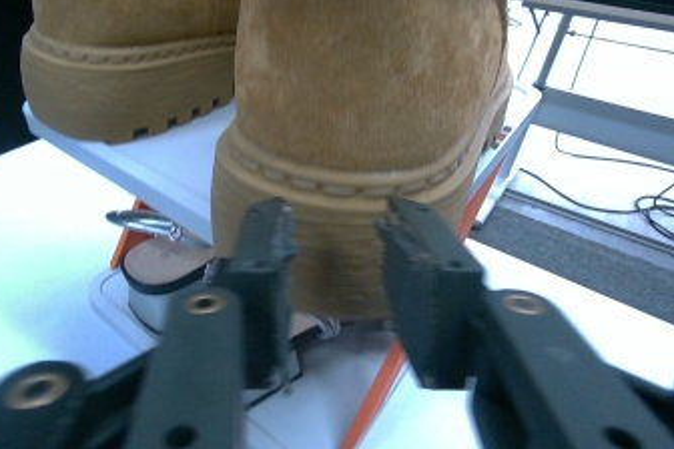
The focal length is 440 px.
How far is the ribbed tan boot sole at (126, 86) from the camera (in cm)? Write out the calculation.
Physical size ≈ 4.5 cm
Opposite edges: (125, 142), (128, 49)
Size in pixels = sqrt((128 - 125)^2 + (142 - 49)^2) = 93 px
Depth = focal length * physical size / size in pixels = 440 * 4.5 / 93 = 21.3 cm
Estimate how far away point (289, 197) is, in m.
0.13
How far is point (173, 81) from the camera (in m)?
0.23
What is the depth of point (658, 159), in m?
1.39
